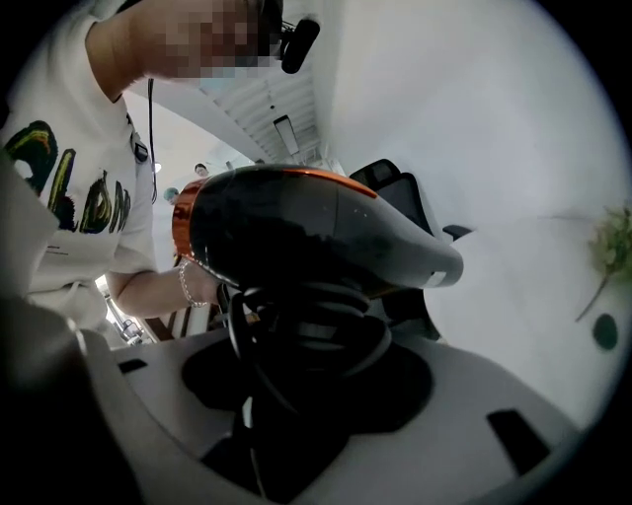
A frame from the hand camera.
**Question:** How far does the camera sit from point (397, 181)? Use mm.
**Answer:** around 895 mm

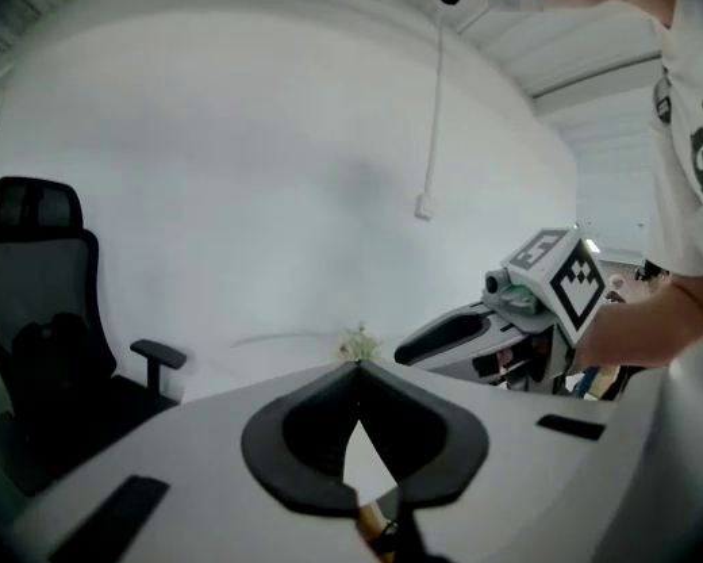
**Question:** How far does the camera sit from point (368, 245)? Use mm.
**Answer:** around 767 mm

